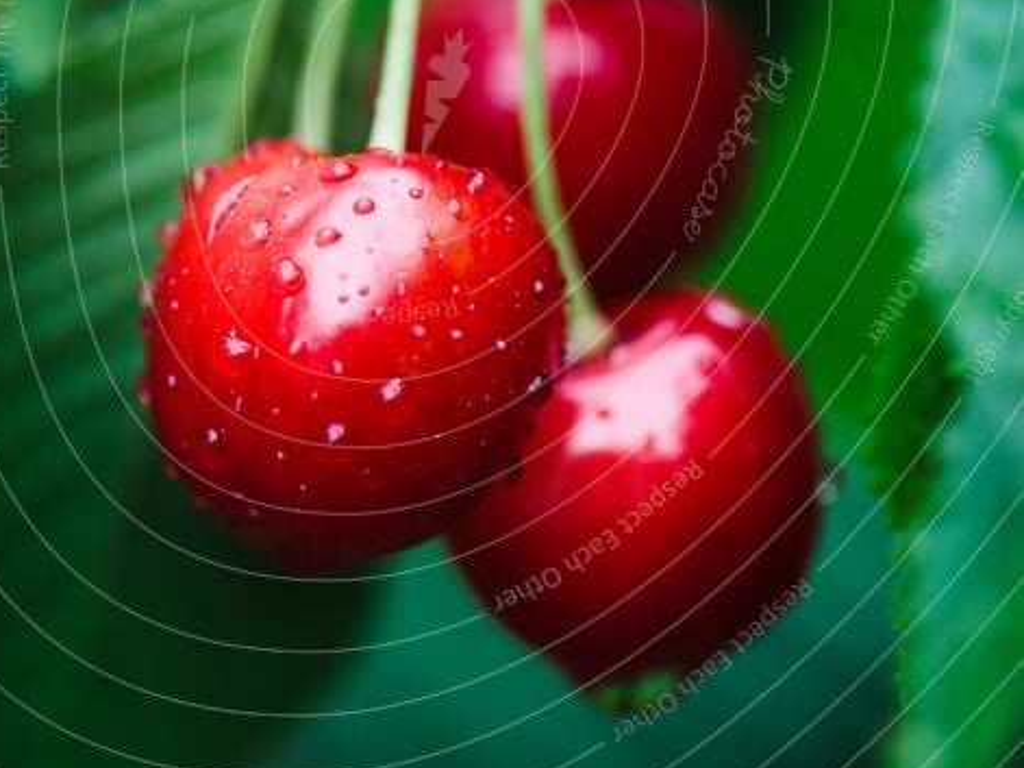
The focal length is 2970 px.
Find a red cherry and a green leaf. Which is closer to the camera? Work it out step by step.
Red cherry: at (346, 342), depth ≈ 14.0 cm
Green leaf: at (81, 503), depth ≈ 18.9 cm
Depths: 14.0 < 18.9
Closer to the camera: red cherry
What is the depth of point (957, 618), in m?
0.14
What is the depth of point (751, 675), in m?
0.24
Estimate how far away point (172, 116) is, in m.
0.19
